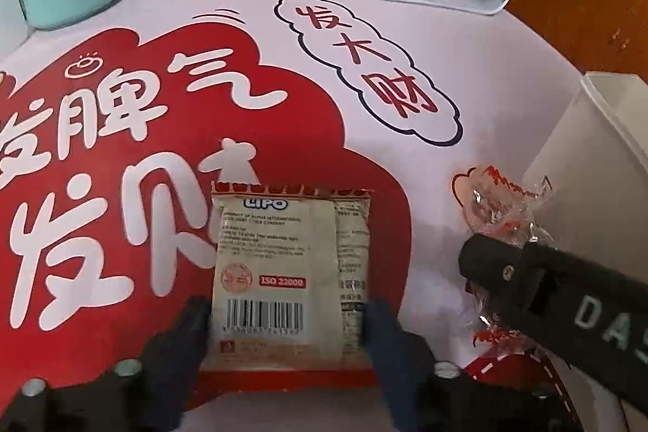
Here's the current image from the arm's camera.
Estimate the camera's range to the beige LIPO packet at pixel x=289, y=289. Estimated at 0.116 metres.
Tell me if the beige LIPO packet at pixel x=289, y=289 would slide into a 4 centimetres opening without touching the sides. No
